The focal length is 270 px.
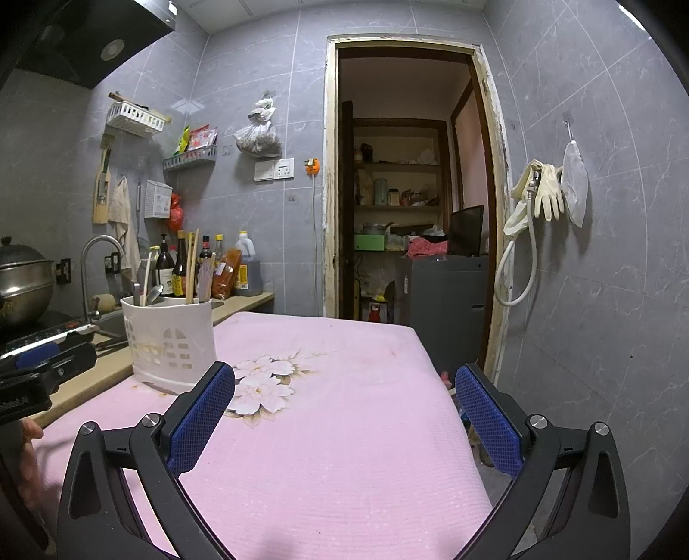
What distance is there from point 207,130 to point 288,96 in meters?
0.382

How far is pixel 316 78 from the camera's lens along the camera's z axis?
34.00 inches

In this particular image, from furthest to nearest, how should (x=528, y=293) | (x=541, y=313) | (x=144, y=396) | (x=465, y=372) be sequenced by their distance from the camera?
(x=528, y=293), (x=541, y=313), (x=144, y=396), (x=465, y=372)

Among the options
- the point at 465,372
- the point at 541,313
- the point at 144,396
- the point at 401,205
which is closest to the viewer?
the point at 465,372

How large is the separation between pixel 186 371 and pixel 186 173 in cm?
109.5

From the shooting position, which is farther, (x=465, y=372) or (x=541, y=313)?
(x=541, y=313)

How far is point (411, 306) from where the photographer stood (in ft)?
4.274

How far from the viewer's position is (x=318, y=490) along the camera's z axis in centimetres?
16.8

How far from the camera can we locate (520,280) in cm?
85.9

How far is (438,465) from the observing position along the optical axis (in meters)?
0.185

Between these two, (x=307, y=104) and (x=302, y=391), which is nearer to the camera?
(x=302, y=391)

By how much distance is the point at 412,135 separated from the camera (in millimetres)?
2018

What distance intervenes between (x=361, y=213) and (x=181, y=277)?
1613 mm

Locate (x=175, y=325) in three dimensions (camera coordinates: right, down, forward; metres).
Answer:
(-0.202, 0.046, 0.273)

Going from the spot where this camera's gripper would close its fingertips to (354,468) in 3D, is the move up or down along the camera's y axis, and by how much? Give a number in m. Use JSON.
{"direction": "down", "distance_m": 0.123}

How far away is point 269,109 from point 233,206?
0.428 metres

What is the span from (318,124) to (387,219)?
131.9cm

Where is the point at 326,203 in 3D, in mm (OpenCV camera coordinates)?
(-57, -315, 955)

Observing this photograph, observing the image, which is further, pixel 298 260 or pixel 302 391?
pixel 298 260

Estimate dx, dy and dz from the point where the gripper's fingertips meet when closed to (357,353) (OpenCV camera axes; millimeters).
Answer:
(26, 79, 326)

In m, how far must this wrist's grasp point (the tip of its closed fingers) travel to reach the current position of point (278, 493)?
0.142

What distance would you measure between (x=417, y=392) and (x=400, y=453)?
118 millimetres

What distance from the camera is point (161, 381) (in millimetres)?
282

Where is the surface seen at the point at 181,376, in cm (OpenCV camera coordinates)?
(-20.5, 11.4, 28.0)

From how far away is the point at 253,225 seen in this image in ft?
3.256

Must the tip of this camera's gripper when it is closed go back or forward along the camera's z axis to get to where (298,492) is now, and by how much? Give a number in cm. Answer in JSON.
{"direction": "forward", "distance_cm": 3.4}

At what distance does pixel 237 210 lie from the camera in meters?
0.991
